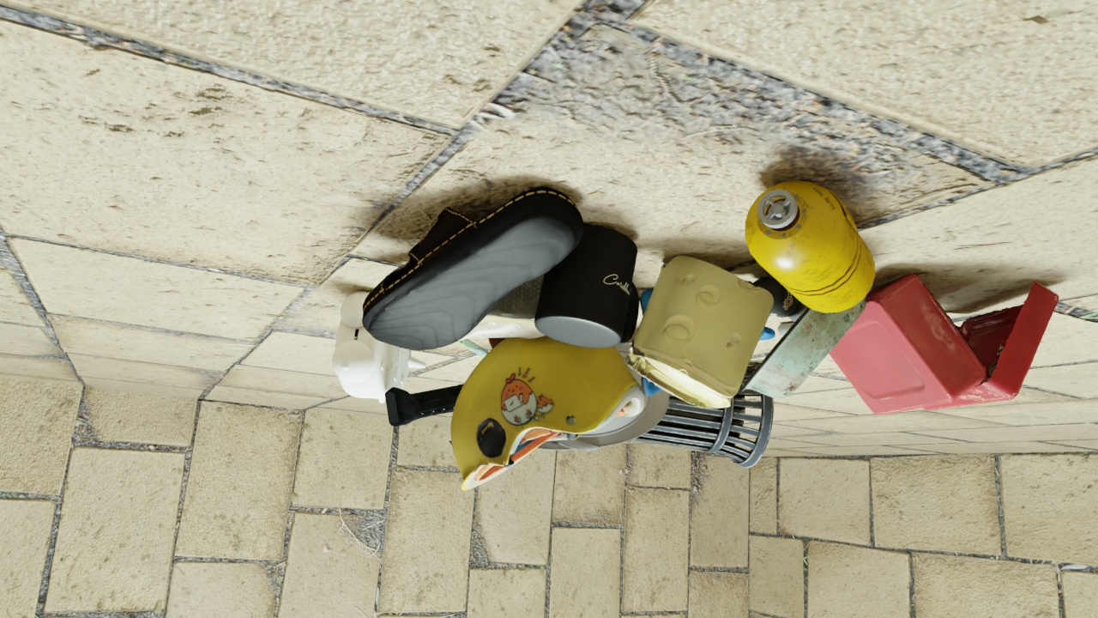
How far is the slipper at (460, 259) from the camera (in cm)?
69.7
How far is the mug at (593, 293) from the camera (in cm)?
71.1
